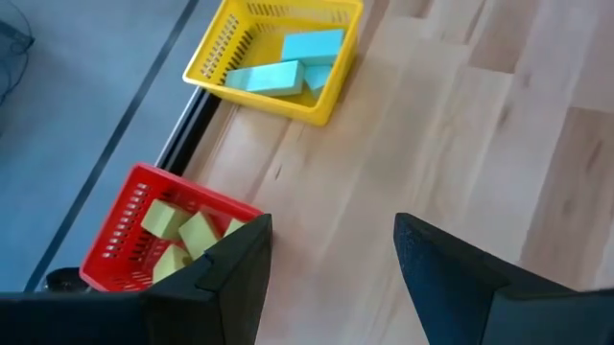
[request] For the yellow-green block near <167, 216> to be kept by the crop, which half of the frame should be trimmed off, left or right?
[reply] Right.
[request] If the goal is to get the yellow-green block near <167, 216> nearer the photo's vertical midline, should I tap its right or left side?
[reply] Left.
